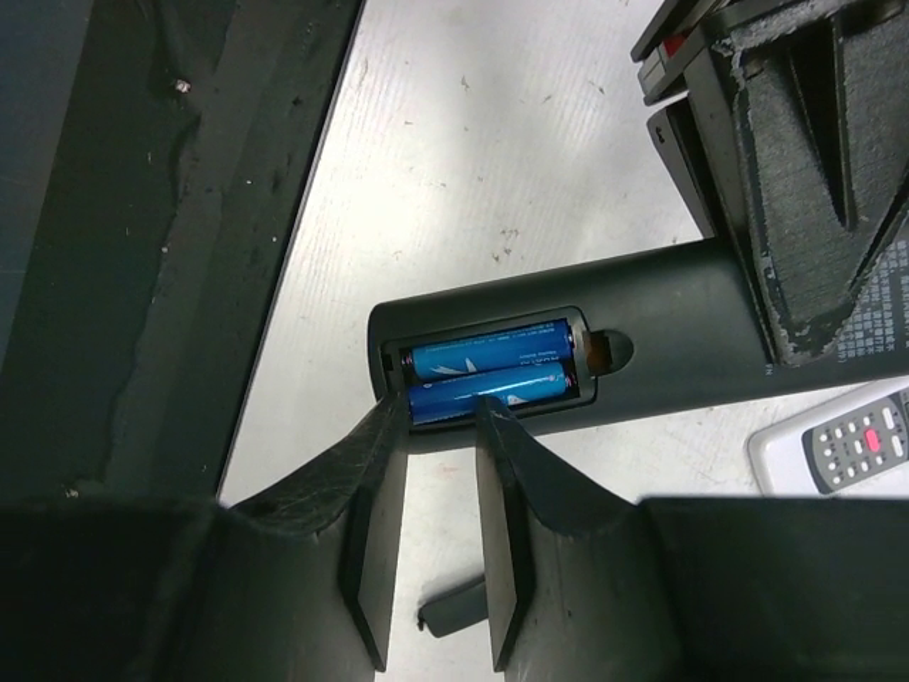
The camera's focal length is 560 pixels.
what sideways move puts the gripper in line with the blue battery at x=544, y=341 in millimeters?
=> I'd say 28 millimeters to the right.
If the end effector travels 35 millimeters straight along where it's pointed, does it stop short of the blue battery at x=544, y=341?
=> No.
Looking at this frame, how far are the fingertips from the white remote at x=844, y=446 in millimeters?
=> Around 310 millimeters to the white remote at x=844, y=446.
